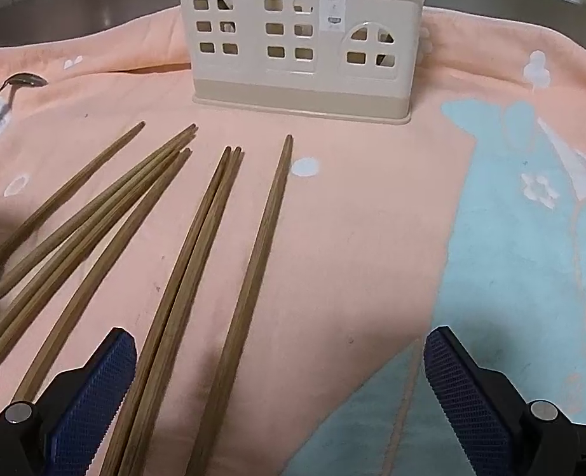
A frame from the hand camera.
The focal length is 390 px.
- the point at column 333, row 459 depth value: 5 inches.
- the point at column 574, row 149 observed depth: 11 inches.
- camera distance the point at column 453, row 56 minus the point at column 372, row 224: 5 inches.
